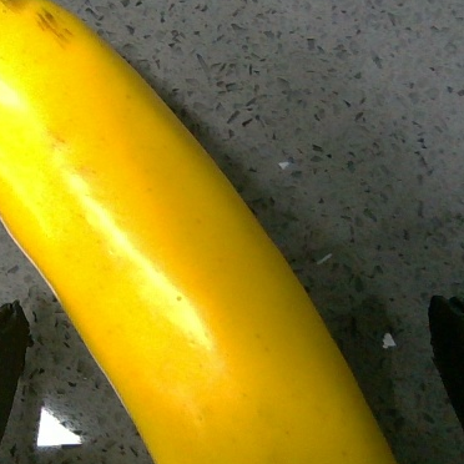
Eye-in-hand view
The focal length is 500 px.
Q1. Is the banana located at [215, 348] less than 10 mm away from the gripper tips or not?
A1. no

